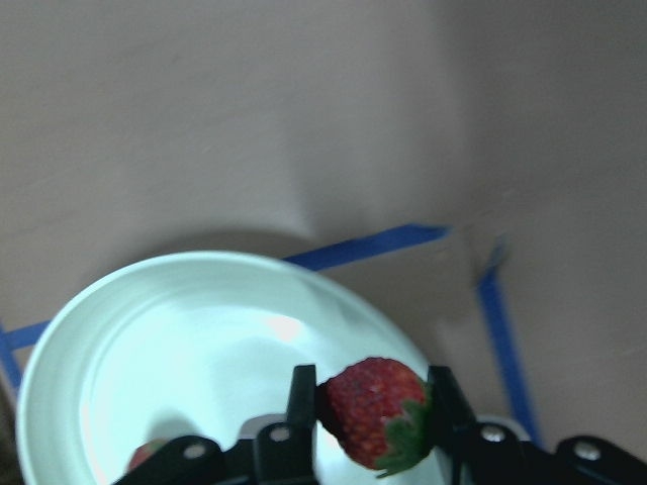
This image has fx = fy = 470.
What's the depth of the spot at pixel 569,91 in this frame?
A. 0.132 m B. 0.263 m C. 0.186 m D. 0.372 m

C

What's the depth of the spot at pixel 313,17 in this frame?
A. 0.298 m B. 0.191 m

B

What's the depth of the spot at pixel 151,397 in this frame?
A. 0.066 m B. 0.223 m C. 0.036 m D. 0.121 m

B

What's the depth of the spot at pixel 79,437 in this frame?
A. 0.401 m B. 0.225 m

B

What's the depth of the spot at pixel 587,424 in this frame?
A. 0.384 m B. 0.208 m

B

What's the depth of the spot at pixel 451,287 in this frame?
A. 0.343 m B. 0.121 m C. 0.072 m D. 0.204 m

D

